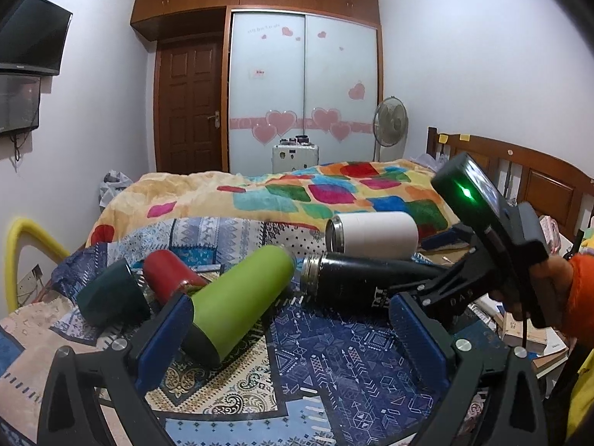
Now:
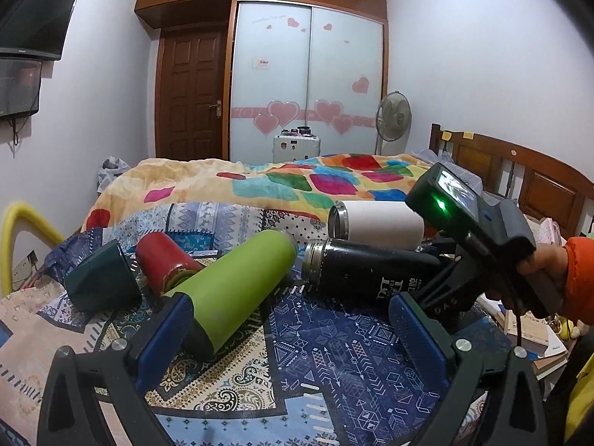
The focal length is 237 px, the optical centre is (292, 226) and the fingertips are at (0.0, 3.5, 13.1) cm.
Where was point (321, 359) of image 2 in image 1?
[319, 365]
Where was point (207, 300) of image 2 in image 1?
[212, 314]
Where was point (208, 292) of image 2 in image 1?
[213, 306]
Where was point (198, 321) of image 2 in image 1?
[205, 332]
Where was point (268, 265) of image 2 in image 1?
[268, 279]
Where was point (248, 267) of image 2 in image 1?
[250, 281]
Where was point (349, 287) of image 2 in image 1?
[345, 297]
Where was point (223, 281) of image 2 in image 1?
[227, 296]
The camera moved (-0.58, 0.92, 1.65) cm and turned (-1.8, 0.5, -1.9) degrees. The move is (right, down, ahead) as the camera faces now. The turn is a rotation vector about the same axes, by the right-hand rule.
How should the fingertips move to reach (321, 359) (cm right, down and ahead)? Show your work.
In image 1: (319, 365)
Lens distortion: too large to triangulate
Depth ≈ 18.1 cm
Right of the camera ≈ 2.6 cm
Down from the camera ≈ 11.5 cm
Offset = (right, down, depth) − fingertips = (2.6, 11.5, 18.1) − (0.0, 3.5, 13.1) = (2.6, 8.0, 5.0) cm
Between the fingers? no
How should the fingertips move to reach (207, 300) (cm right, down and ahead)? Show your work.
In image 1: (212, 314)
Lens distortion: small
Without the rotation = (212, 314) rotated by (1.8, -0.5, 1.9) degrees = (208, 303)
Disparity in y = 303 − 300 = 3 px, too small to triangulate
Depth ≈ 16.7 cm
Right of the camera ≈ -6.5 cm
Down from the camera ≈ 5.7 cm
Offset = (right, down, depth) − fingertips = (-6.5, 5.7, 16.7) − (0.0, 3.5, 13.1) = (-6.5, 2.2, 3.6) cm
Between the fingers? no
